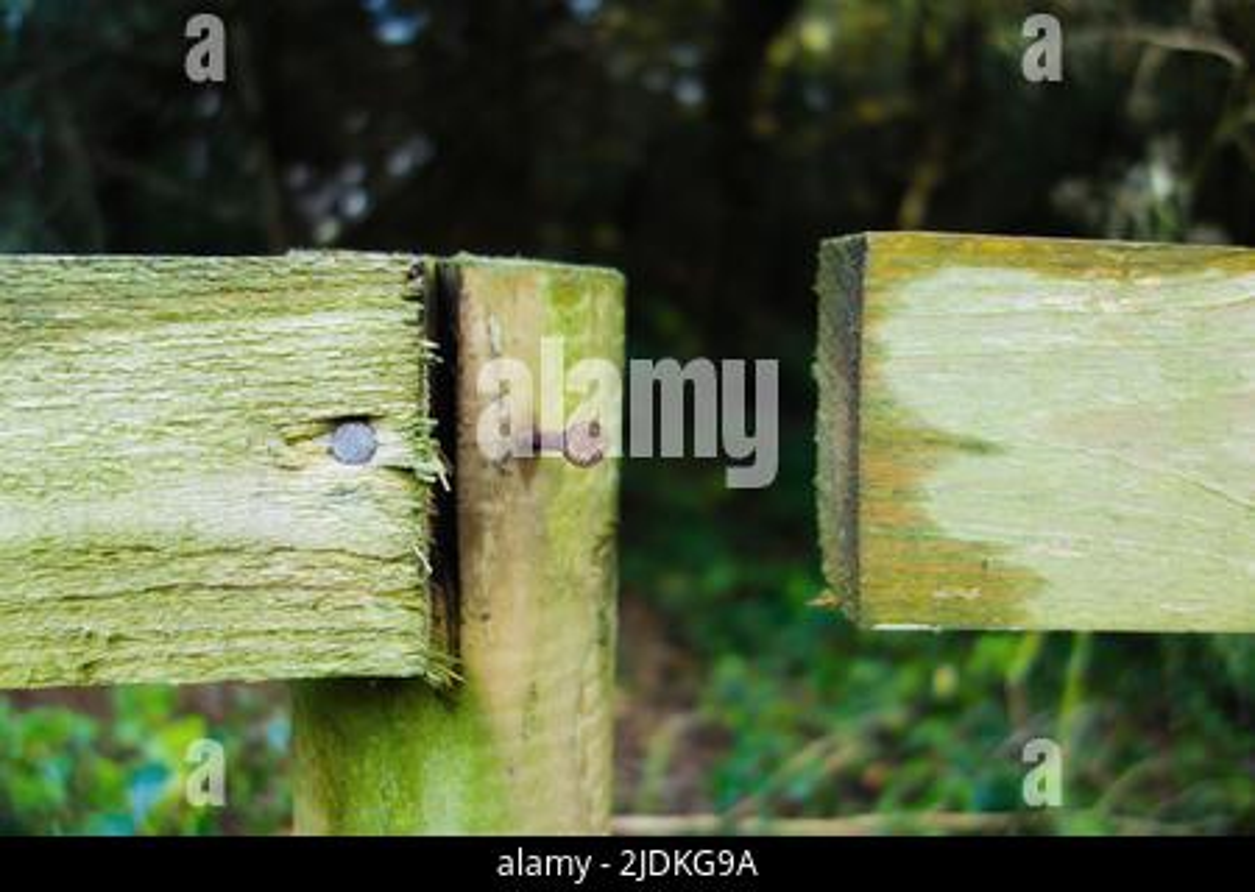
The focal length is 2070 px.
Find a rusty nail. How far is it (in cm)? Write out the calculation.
Location: (570, 444)
Opposite edges: (525, 441), (603, 444)
Size in pixels = √((603 - 525)² + (444 - 441)²) = 78 px
True size ≈ 2.0 cm
Depth = focal length · true size / size in pixels = 2070 · 2.0 / 78 = 53.1 cm
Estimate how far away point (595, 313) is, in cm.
53.8
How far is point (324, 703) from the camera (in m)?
0.547
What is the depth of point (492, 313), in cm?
52.0
